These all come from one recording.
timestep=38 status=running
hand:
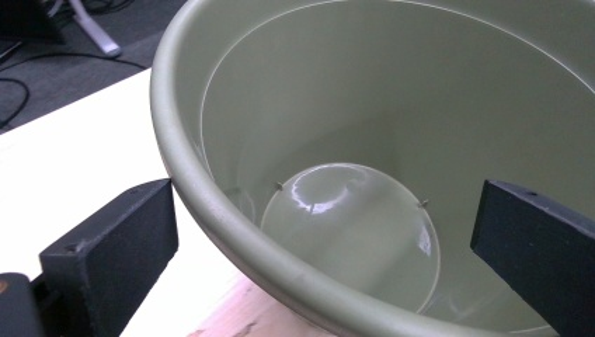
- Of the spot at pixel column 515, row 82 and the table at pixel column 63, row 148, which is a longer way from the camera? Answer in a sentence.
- My answer is the table at pixel column 63, row 148.
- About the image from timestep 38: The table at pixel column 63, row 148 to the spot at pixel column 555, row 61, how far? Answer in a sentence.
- That's roughly 43.4 cm.
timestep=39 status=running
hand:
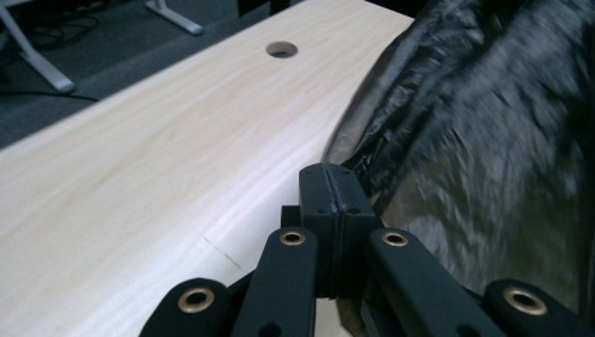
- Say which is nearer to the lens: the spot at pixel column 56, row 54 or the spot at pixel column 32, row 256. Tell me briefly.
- Closer: the spot at pixel column 32, row 256
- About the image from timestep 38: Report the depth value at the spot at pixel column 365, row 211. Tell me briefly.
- Depth: 20.6 cm.
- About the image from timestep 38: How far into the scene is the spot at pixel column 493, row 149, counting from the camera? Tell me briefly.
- About 18.5 cm.
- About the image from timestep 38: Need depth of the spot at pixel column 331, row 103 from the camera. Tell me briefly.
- Maybe 20.8 cm.
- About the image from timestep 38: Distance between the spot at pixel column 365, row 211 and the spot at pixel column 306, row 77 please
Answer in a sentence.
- It's about 9.6 cm.
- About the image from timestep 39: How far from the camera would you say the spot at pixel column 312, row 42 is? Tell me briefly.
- Approximately 49.0 cm.
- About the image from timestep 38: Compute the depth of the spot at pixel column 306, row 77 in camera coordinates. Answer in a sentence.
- It's roughly 19.7 cm from the lens.
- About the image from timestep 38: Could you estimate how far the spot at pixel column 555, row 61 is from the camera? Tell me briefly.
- Somewhere near 16.6 cm.
